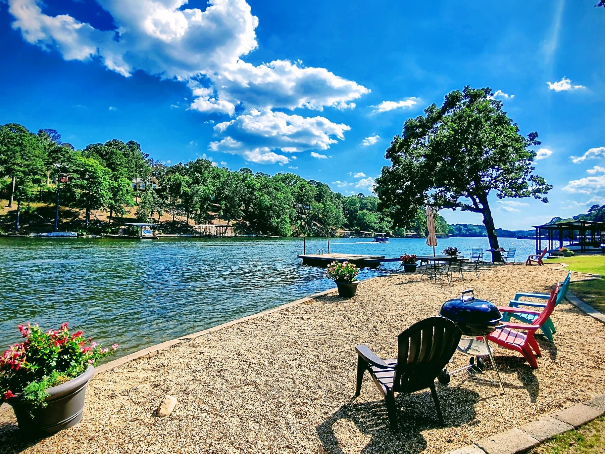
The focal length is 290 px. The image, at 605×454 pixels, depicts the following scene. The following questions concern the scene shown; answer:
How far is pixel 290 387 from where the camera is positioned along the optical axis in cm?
391

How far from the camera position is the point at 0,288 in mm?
12756

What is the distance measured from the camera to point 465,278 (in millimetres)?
13363

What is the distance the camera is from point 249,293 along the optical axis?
12075 mm

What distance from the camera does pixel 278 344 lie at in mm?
5586

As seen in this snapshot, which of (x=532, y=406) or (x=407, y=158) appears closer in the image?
(x=532, y=406)

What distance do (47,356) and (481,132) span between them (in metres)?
23.3

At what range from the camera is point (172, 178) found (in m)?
77.0

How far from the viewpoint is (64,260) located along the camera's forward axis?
2307 centimetres

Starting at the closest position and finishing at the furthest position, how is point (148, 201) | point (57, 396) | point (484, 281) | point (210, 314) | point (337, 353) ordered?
point (57, 396)
point (337, 353)
point (210, 314)
point (484, 281)
point (148, 201)

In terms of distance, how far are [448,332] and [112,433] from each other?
3.65m

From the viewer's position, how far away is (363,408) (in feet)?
11.2

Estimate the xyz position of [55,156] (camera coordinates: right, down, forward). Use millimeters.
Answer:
(-53472, -15182, 62874)

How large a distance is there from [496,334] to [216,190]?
266 ft

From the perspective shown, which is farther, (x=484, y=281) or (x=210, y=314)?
(x=484, y=281)

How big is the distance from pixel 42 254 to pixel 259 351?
31.4m

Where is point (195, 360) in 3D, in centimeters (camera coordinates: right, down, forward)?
(-182, 227, 495)

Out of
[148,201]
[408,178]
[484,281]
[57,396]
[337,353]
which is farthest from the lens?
[148,201]

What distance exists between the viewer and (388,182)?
23.1m

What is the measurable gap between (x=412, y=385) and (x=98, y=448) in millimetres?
3166

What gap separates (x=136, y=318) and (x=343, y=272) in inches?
256

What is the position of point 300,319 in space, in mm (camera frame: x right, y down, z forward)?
(-57, 2352, 7369)

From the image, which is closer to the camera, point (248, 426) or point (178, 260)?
point (248, 426)
